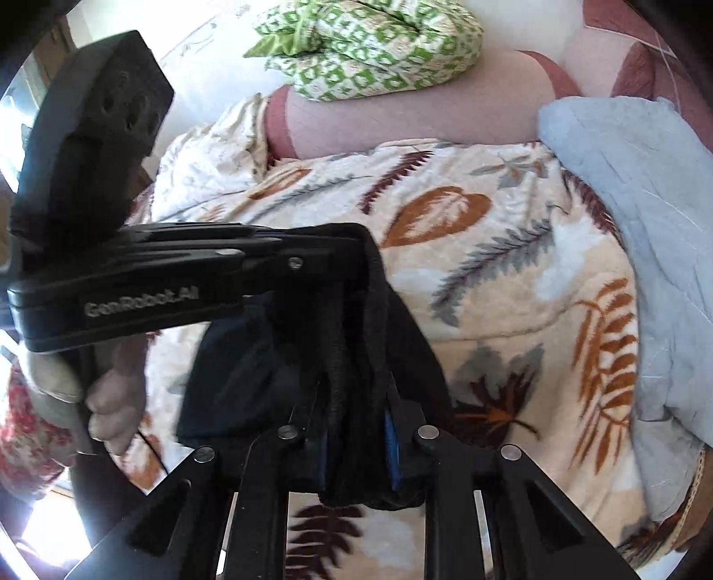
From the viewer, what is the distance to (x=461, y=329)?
9.38 inches

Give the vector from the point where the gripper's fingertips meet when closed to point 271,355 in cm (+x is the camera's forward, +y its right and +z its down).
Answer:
(9.3, -7.0, 0.4)

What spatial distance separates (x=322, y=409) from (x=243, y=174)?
633 mm

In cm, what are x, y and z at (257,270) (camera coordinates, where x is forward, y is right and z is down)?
(8.1, -3.0, -1.2)

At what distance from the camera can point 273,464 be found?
6.4 cm

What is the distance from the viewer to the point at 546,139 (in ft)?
1.154

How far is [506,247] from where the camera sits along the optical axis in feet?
0.922

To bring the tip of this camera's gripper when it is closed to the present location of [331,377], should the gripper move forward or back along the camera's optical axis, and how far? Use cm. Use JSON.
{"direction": "back", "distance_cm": 2.3}

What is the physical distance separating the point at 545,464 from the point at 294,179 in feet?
1.988

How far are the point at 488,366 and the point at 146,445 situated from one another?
405 millimetres

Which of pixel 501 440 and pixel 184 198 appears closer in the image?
pixel 501 440

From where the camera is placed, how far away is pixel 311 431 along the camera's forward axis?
81 mm

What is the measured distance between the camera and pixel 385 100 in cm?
45.2

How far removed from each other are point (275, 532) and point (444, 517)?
0.038 metres

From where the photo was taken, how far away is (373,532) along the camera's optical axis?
0.514 ft

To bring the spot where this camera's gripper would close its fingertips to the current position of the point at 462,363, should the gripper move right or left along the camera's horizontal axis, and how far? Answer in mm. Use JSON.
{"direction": "right", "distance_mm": 94}

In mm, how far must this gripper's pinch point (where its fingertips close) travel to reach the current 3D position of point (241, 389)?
132

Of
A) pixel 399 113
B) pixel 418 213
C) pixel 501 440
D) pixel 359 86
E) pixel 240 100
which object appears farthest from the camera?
pixel 240 100

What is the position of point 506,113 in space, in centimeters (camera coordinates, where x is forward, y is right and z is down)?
(38.9, 31.7, -39.8)

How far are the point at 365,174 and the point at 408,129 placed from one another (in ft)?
0.564

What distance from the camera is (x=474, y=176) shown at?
1.234 feet

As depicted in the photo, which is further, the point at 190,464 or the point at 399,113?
the point at 399,113

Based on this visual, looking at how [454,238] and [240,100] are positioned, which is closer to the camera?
[454,238]

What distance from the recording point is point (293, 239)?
0.108 meters

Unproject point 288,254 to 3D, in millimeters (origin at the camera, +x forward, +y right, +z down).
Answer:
(89, -22, -18)

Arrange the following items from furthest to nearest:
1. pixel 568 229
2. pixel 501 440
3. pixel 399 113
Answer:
1. pixel 399 113
2. pixel 568 229
3. pixel 501 440

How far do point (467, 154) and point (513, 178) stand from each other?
4.79 inches
